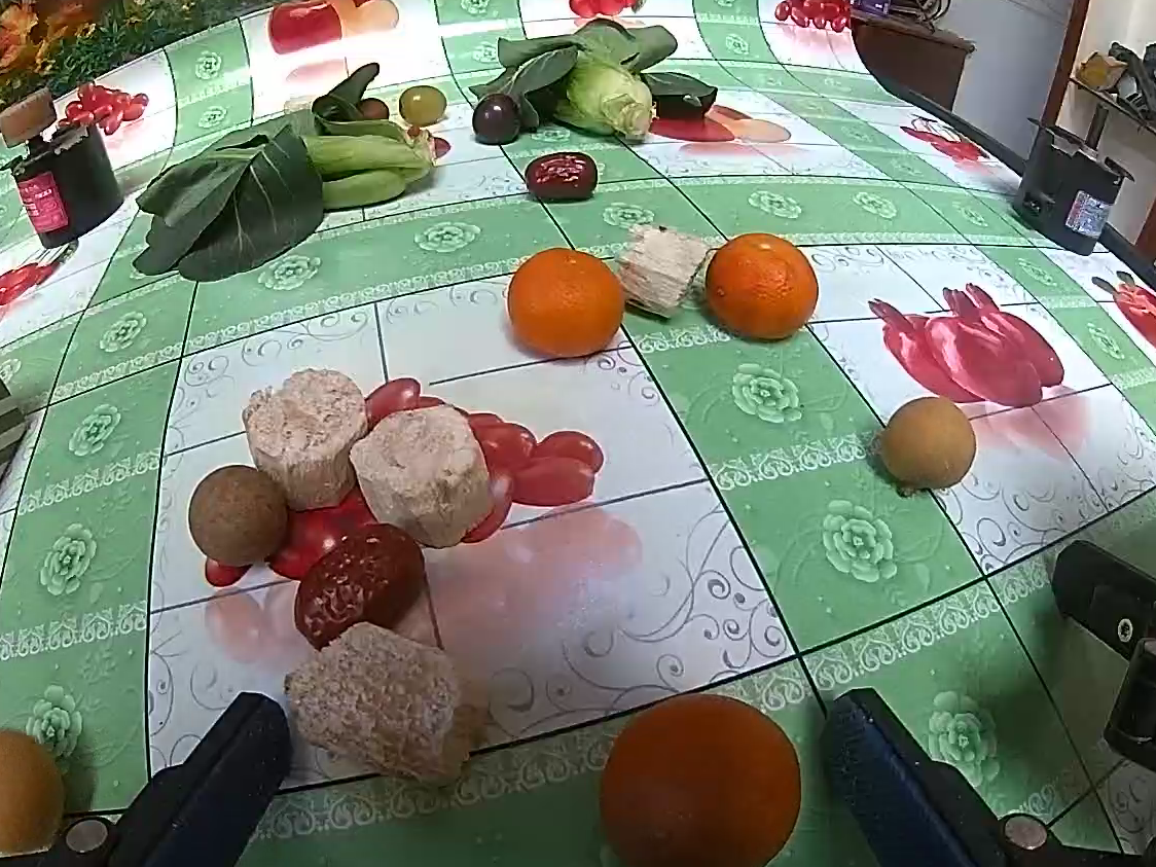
I'm about to grab the orange fruit @ [566, 300]. How wide is it?
1) 1.6 cm
2) 3.0 cm
3) 11.2 cm
4) 5.8 cm
2)
the depth at the orange fruit @ [566, 300]?
1) 7.2 cm
2) 10.5 cm
3) 15.4 cm
4) 22.5 cm
3)
I'd like the distance from the camera to the tan round fruit @ [926, 444].
1) 26.0 cm
2) 13.2 cm
3) 51.2 cm
4) 100.7 cm
2)
